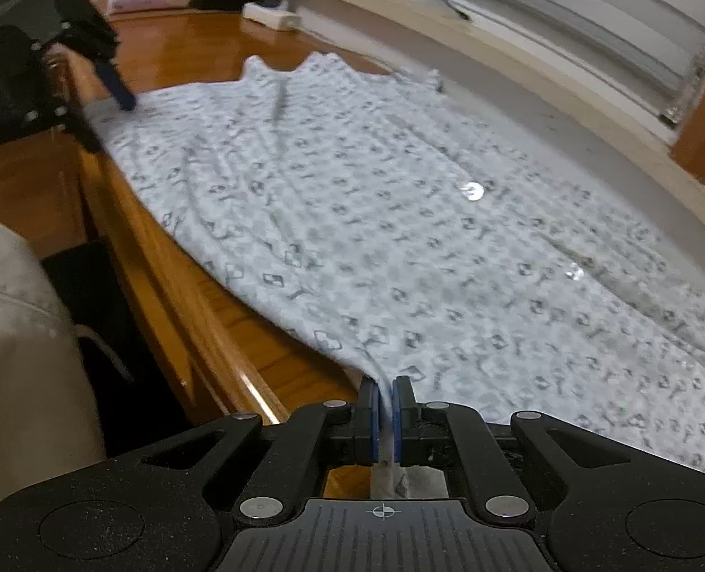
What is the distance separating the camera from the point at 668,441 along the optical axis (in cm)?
20.8

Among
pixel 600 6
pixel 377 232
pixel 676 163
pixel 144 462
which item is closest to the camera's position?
pixel 144 462

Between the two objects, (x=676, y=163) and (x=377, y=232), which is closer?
(x=377, y=232)

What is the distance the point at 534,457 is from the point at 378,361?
0.146m

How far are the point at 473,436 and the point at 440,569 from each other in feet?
0.130

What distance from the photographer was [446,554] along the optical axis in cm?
4.7

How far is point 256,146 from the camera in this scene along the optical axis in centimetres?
32.7

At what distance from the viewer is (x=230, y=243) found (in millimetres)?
252

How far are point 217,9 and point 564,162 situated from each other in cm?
67.9

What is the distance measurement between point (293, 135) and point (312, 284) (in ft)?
0.566

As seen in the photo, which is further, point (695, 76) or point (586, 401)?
point (695, 76)

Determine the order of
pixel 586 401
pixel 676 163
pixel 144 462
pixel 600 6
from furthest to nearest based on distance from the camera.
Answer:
pixel 600 6, pixel 676 163, pixel 586 401, pixel 144 462

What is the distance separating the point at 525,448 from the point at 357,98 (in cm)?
42.2

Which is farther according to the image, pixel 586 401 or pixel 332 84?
pixel 332 84

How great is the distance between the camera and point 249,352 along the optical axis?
20.9cm

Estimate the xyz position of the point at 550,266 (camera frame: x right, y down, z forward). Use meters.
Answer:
(0.157, -0.016, 0.307)

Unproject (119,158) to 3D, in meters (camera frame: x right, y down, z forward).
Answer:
(-0.183, -0.098, 0.280)

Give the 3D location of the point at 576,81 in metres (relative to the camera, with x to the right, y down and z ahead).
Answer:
(0.297, -0.279, 0.461)

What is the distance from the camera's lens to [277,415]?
0.188m

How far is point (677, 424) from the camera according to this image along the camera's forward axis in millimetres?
223

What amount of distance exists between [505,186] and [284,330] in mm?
262

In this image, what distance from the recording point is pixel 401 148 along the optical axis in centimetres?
37.2

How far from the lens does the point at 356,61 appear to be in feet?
1.851
